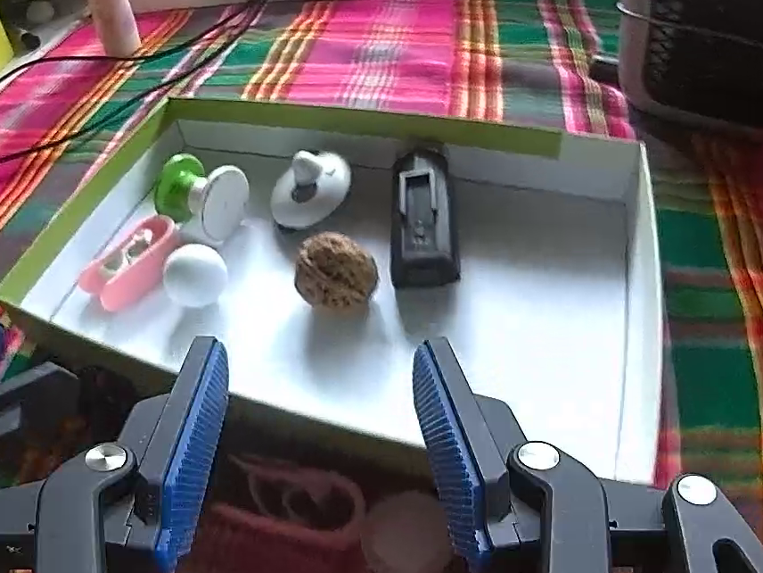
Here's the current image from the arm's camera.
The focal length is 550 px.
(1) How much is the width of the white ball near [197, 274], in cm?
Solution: 2.6 cm.
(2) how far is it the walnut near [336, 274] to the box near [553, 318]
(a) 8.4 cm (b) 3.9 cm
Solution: (a) 8.4 cm
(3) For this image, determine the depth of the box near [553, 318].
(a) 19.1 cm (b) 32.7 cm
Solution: (a) 19.1 cm
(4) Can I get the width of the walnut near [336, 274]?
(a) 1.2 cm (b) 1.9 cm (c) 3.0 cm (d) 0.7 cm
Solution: (c) 3.0 cm
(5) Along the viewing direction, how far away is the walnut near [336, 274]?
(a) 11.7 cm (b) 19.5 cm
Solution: (b) 19.5 cm
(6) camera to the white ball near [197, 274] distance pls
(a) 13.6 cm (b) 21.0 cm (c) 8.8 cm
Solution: (b) 21.0 cm
